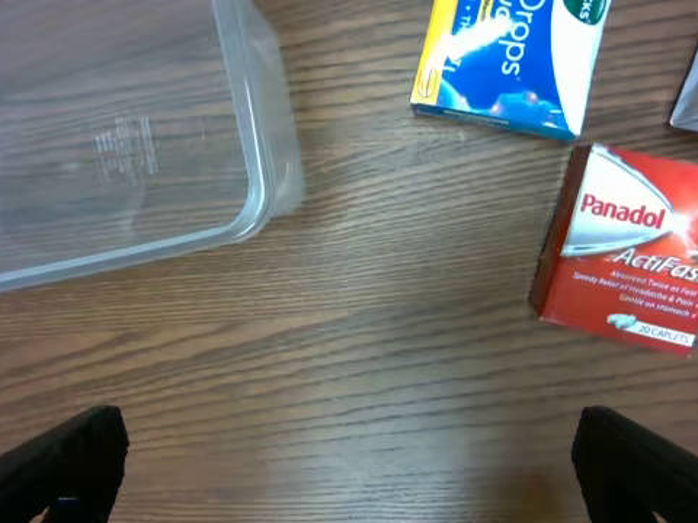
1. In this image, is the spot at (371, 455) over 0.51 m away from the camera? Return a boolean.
False
